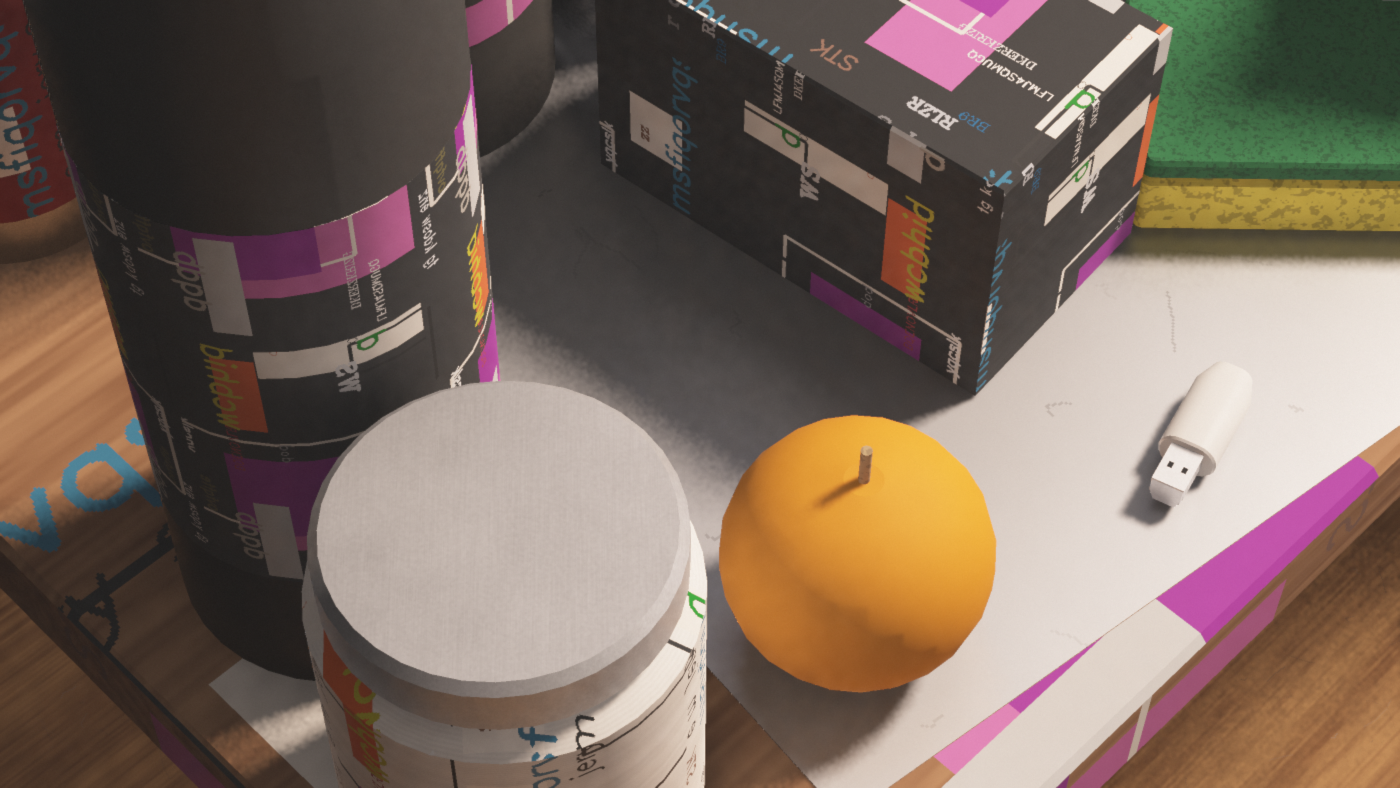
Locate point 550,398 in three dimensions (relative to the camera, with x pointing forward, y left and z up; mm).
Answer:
(493, 28, -1)

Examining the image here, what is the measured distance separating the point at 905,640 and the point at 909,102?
0.123 meters

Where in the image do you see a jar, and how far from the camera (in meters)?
(507, 599), 0.466 meters

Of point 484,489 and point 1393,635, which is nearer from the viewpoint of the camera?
point 484,489

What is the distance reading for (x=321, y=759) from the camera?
563mm

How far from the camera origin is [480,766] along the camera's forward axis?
1.540 feet

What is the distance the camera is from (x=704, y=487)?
606 millimetres

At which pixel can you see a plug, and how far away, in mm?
(1201, 430), 603 mm

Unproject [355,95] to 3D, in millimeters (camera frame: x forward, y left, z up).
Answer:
(438, 58, 50)

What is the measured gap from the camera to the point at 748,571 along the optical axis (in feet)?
1.786

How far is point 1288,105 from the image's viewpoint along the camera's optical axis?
0.646 m

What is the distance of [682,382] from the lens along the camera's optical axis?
24.60 inches

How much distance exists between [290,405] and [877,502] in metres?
0.124

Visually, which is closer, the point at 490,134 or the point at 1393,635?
the point at 490,134

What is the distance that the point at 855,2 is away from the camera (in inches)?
23.63

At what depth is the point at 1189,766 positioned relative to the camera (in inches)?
61.94

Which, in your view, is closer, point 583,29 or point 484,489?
point 484,489

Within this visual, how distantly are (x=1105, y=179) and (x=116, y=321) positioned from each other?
23.9cm

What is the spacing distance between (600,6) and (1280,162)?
16.9 cm
